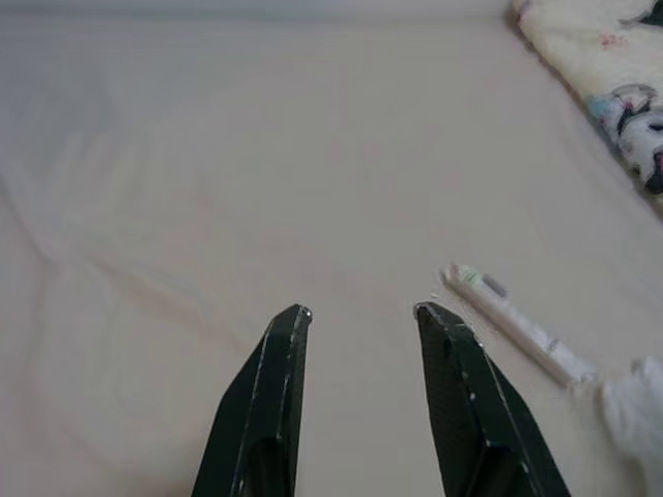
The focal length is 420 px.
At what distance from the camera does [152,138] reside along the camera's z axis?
0.541 meters

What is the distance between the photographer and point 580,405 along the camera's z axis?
336 mm

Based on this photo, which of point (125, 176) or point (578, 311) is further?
point (125, 176)

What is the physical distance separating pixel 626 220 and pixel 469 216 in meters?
0.180

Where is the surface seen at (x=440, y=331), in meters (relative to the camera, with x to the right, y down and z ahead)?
(0.023, 0.018, 0.093)

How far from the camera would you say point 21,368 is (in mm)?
336

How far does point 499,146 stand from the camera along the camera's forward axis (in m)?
0.565

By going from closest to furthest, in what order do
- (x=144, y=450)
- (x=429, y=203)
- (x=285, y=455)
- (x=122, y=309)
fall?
(x=285, y=455)
(x=144, y=450)
(x=122, y=309)
(x=429, y=203)

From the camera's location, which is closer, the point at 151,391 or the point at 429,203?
the point at 151,391

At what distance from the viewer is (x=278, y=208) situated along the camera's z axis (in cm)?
46.8

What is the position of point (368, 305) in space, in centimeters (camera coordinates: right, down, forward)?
(3.1, 5.3, 38.8)

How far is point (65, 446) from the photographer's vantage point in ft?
0.986

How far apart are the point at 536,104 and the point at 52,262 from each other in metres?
0.669

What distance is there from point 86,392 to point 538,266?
0.419 metres

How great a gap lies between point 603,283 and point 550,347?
11.5cm

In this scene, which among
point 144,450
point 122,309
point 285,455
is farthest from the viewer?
point 122,309

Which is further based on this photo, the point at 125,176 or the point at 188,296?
the point at 125,176

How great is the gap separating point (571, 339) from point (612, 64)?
489 millimetres

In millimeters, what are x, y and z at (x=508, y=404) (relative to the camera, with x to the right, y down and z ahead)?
(30, 27, 72)

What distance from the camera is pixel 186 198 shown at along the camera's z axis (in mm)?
470

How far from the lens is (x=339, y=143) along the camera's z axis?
21.90 inches

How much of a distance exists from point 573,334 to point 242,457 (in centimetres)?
38.9

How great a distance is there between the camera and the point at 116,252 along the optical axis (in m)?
0.414
